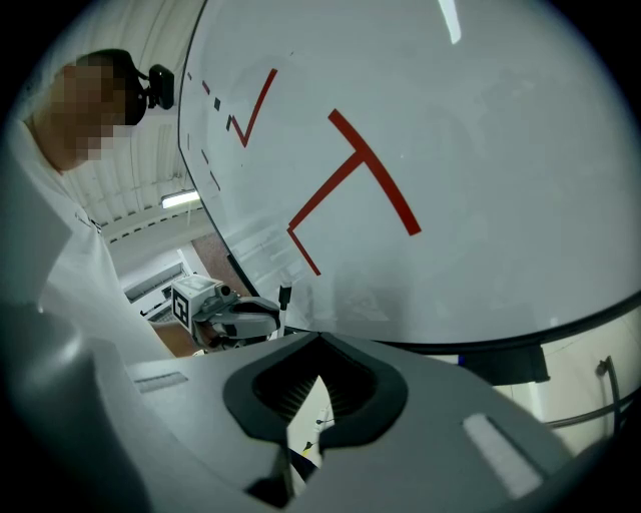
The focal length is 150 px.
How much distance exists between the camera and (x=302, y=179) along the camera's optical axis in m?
0.153

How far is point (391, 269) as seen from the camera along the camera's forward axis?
0.140 meters

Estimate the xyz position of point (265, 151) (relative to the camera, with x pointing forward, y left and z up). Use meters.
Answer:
(0.163, 0.071, 0.132)

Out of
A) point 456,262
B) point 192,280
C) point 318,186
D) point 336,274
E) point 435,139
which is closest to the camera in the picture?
point 435,139

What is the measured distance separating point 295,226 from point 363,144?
0.419ft

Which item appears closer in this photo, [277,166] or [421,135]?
[421,135]

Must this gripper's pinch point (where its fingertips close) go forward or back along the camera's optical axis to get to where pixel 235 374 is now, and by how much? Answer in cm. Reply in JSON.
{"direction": "back", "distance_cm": 6.0}

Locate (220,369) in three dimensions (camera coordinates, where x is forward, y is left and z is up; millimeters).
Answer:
(47, 42, -47)

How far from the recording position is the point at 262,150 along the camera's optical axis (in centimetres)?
16.5

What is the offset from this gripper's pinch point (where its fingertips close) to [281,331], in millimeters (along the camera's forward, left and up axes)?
(96, 51, -56)

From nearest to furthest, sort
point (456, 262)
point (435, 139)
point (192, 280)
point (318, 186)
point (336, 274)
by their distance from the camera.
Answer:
1. point (435, 139)
2. point (456, 262)
3. point (318, 186)
4. point (336, 274)
5. point (192, 280)

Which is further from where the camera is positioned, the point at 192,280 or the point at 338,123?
the point at 192,280

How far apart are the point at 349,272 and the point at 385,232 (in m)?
0.069

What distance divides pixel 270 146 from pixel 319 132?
0.076 meters

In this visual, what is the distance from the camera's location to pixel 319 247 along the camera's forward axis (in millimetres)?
189

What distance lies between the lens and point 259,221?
0.251m

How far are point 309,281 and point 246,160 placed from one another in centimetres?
21.3

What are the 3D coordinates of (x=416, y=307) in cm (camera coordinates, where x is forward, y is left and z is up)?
(14.0, -9.9, -5.4)

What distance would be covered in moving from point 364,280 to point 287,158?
0.162 meters

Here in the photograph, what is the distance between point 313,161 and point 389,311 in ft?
0.603

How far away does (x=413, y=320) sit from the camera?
15.0 cm

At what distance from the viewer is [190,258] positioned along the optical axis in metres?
4.511

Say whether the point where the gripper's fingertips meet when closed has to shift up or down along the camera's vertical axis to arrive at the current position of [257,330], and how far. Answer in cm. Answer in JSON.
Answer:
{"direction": "down", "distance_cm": 4.9}

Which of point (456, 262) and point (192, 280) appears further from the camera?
point (192, 280)

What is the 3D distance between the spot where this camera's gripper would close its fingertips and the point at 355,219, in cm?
10.1

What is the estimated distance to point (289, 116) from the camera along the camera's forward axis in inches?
4.72

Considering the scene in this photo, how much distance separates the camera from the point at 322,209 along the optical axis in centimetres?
15.7
